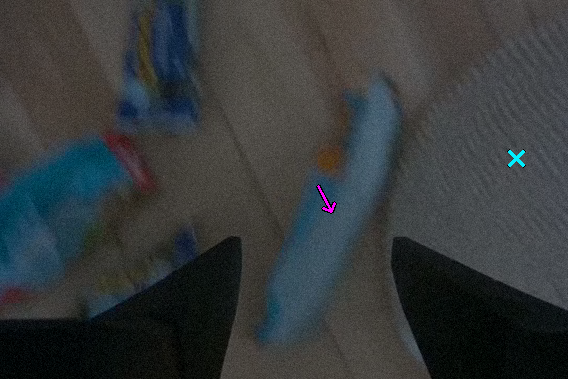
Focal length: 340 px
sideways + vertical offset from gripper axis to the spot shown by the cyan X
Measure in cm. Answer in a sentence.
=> Getting the TCP in line with the spot shown by the cyan X takes 8.4cm to the right and 2.0cm up.
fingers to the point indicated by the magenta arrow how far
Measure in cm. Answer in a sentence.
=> From the end effector fingertips to the point indicated by the magenta arrow it is 2.5cm.
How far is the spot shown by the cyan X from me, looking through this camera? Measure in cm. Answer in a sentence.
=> The spot shown by the cyan X sits 13.8cm from the camera.
